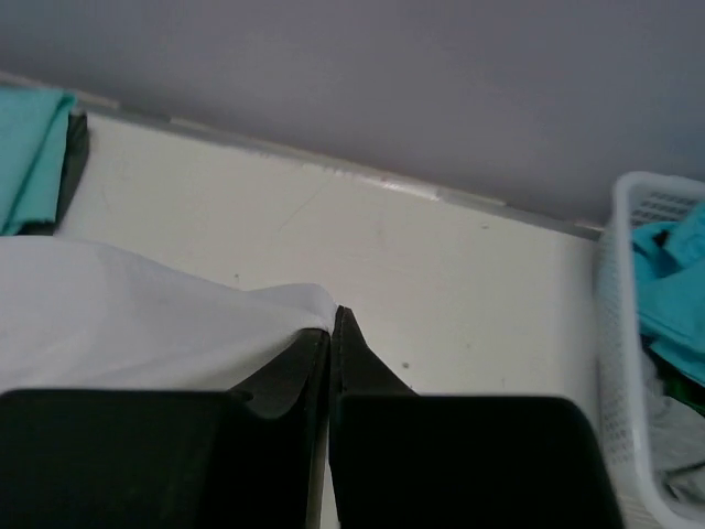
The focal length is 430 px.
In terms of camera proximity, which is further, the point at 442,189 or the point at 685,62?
the point at 442,189

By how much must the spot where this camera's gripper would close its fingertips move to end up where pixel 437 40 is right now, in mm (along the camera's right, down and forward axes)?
(86, -232, 250)

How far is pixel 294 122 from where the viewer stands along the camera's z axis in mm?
539

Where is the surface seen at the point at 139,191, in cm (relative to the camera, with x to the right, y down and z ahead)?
(-25.4, -9.5, 50.9)

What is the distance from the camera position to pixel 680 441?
1.285 feet

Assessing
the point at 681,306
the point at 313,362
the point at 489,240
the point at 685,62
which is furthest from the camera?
the point at 489,240

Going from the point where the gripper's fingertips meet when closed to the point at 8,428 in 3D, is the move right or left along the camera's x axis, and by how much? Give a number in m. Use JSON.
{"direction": "left", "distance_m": 0.020}

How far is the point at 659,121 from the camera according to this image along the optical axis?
418 millimetres

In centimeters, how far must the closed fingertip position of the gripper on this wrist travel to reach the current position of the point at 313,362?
5.4

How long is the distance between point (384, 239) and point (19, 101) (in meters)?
0.440

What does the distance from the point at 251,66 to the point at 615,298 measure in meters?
0.454

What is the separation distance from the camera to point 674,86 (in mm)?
384

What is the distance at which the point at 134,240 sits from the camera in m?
0.480

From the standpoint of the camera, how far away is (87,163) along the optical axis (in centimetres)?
51.9

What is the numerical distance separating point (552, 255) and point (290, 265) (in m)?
0.318

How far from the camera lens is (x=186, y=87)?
1.737ft

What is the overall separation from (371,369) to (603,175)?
512 millimetres

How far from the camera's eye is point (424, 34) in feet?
1.302

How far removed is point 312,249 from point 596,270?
343 millimetres

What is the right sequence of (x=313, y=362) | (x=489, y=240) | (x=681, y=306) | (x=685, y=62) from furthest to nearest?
(x=489, y=240), (x=681, y=306), (x=685, y=62), (x=313, y=362)

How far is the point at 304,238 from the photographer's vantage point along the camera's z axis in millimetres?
503

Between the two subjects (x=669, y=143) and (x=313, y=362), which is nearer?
(x=313, y=362)

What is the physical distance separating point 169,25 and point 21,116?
19.2 cm

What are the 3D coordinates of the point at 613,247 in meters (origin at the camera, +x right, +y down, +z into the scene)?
(0.270, -0.025, 0.443)

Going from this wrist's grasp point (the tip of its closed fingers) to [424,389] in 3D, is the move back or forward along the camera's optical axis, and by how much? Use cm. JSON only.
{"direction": "forward", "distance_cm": 29.3}

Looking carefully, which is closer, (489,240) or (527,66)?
(527,66)

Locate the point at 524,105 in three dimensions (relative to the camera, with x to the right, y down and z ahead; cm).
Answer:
(17.6, -17.0, 43.8)
